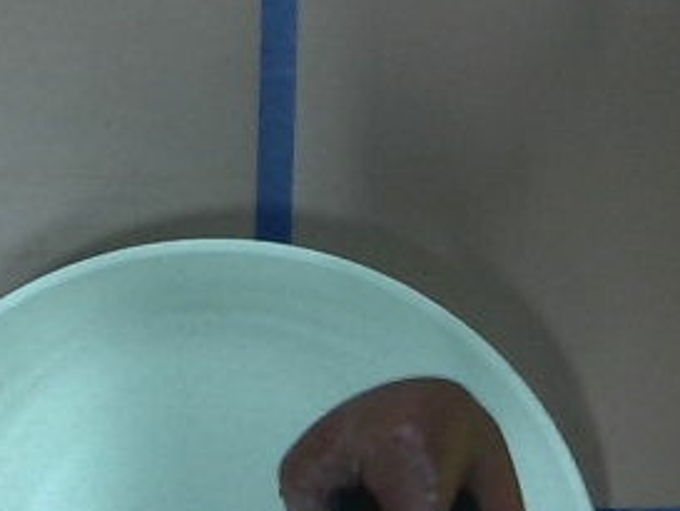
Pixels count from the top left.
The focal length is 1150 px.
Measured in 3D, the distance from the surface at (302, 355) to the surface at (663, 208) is 11 centimeters.
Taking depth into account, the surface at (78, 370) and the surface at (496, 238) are 12 centimeters apart.
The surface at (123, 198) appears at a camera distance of 31 centimeters.
